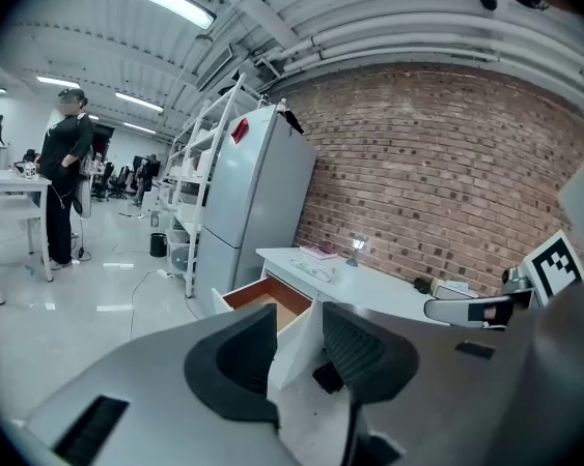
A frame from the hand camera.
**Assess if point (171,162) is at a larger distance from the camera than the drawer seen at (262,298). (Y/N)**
Y

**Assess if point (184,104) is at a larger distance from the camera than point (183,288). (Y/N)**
Y

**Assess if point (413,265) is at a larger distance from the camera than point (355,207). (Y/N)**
N

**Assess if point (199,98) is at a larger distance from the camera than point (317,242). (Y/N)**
Y

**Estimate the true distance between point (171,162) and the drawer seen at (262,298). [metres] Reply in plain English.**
Around 3.70 m, point to point.

